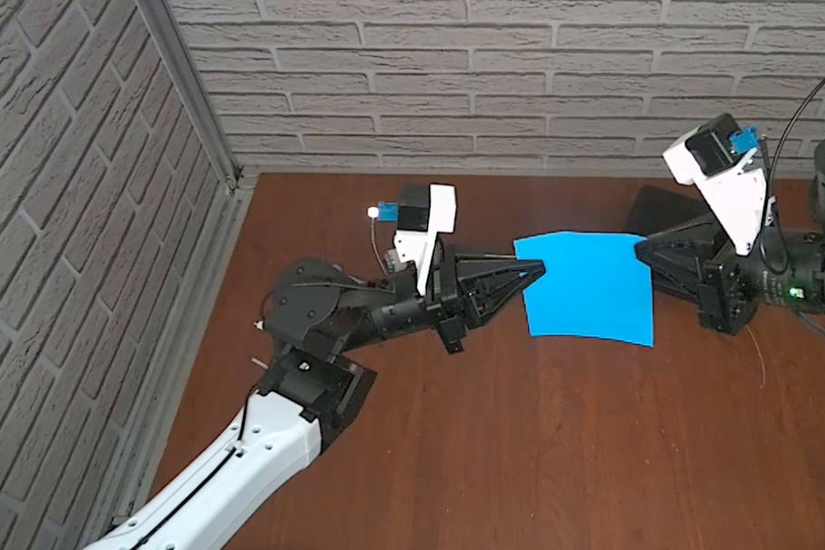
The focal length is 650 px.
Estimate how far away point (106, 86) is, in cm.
89.2
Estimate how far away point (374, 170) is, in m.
1.263
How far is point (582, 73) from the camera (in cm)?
110.6
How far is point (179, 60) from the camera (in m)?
1.047
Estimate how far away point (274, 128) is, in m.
1.188
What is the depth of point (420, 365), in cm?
98.5
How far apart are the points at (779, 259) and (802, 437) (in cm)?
58.9
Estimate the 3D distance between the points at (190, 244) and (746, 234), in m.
0.995
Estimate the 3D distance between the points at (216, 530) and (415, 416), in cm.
47.6
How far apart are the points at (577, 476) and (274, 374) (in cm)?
47.4
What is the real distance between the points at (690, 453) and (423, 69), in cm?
72.5
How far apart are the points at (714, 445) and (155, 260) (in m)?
0.884
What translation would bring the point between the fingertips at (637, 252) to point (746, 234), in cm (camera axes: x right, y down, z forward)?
6.1, -1.5, -8.2
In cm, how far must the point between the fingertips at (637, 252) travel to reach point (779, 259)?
13.0
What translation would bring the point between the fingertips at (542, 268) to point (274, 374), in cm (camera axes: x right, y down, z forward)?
-23.2, 9.0, -2.2
